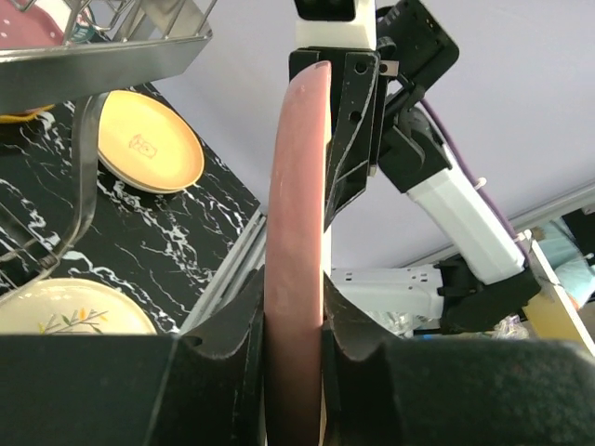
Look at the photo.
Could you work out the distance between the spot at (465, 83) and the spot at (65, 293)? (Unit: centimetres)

69.0 cm

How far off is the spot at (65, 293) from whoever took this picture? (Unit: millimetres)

423 mm

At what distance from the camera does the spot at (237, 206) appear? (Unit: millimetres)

758 mm

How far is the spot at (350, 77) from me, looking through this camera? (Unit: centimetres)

24.4 cm

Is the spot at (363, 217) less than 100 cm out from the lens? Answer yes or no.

yes

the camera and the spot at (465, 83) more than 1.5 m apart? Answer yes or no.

no

